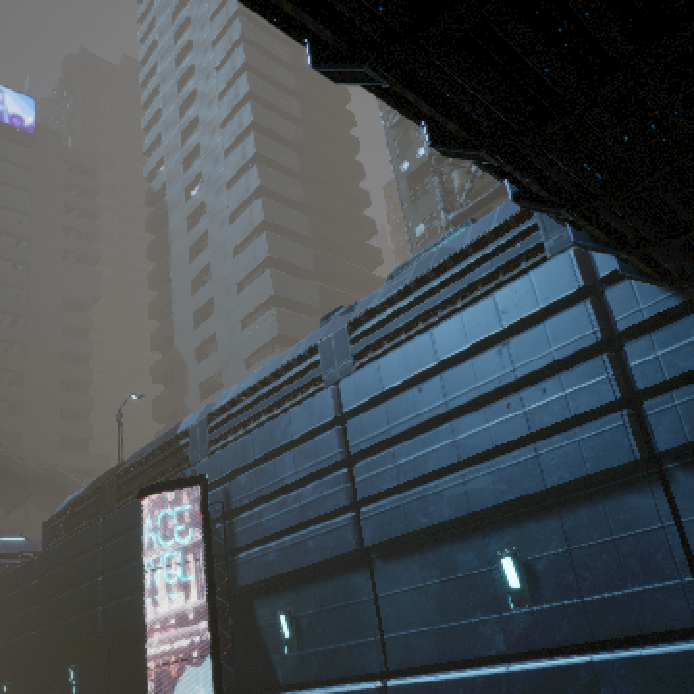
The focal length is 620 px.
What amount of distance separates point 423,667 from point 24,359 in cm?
6003

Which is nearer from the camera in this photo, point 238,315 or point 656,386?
point 656,386

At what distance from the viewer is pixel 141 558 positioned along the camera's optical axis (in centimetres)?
1887

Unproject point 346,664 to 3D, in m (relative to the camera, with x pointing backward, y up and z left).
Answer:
(-11.85, -6.31, -0.01)

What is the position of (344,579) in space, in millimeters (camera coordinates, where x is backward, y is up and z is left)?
(-12355, -4771, 25)

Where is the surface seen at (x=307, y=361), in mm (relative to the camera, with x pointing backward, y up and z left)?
(-14951, -388, 880)

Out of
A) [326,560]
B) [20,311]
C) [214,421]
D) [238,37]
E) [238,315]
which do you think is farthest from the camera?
[20,311]

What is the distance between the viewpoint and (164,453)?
760 inches

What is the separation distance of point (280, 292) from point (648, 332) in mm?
35076

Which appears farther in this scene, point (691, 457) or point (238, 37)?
point (238, 37)

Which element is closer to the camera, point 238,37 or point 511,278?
point 511,278

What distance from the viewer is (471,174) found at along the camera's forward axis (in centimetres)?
2778

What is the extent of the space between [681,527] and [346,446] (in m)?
6.78

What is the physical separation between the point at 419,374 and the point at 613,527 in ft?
14.9

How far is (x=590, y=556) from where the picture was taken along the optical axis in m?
8.63

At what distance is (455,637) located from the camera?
1008 centimetres

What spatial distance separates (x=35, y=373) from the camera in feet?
203

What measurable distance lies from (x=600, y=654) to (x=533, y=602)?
130cm

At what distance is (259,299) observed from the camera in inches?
1697

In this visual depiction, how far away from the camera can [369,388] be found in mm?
12595

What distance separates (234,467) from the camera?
15.7m

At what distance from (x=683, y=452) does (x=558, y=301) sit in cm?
306

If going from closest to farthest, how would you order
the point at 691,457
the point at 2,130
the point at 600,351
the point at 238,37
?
1. the point at 691,457
2. the point at 600,351
3. the point at 238,37
4. the point at 2,130
